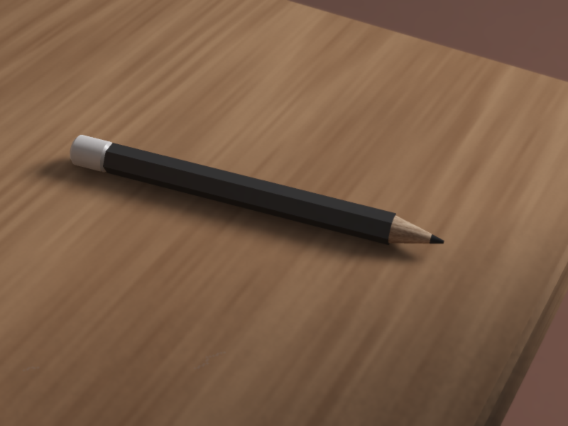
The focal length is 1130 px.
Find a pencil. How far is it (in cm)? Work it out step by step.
Position in the image: (247, 192)
Opposite edges: (70, 148), (443, 242)
Span in pixels = √((443 − 70)² + (242 − 148)²) = 385 px
Physical span ≈ 12.2 cm
Depth = focal length × physical span / span in pixels = 1130 × 12.2 / 385 = 35.8 cm
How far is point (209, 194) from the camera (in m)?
0.352
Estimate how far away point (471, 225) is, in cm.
35.2
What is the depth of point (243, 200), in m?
0.348
